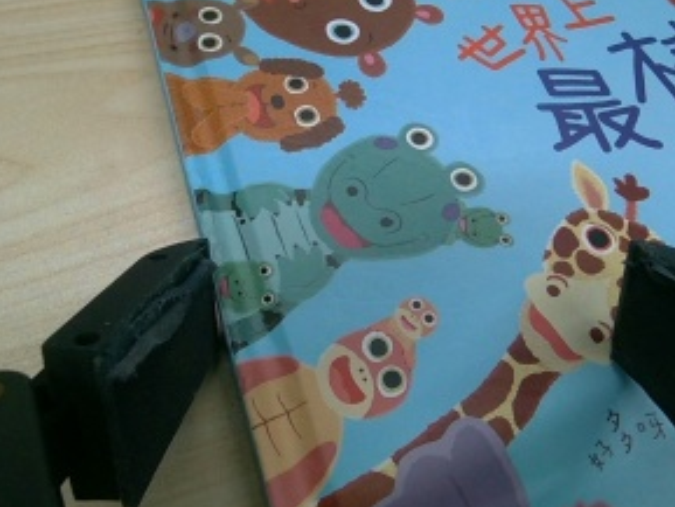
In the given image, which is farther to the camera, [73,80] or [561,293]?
[73,80]

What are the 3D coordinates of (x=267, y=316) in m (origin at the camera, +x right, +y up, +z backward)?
(-0.012, -0.011, -0.089)

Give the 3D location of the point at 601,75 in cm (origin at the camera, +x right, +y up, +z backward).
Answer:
(6.9, 4.6, -12.6)

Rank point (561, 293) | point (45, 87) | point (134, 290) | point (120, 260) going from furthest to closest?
1. point (45, 87)
2. point (120, 260)
3. point (561, 293)
4. point (134, 290)

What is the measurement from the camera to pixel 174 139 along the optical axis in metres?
0.129

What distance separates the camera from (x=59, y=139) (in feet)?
0.420

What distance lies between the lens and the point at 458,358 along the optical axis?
3.46 inches

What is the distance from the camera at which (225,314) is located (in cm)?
9.0

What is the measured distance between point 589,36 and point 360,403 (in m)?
0.119

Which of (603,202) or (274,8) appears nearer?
(603,202)

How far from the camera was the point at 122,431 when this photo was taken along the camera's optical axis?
2.52 inches

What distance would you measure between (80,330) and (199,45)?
81 millimetres

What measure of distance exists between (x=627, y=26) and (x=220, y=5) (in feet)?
0.372

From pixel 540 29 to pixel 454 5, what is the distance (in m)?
0.025

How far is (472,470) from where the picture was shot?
0.263 feet

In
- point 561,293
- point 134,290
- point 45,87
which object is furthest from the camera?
point 45,87

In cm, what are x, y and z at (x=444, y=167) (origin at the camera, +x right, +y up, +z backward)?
(2.3, 1.8, -10.5)

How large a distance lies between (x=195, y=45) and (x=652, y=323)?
11.1 centimetres

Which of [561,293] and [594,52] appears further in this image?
[594,52]

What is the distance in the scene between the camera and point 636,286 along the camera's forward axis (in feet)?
0.269

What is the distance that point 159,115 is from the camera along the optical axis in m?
0.132

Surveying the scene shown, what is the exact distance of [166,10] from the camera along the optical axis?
128 millimetres

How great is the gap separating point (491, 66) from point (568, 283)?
0.060 meters
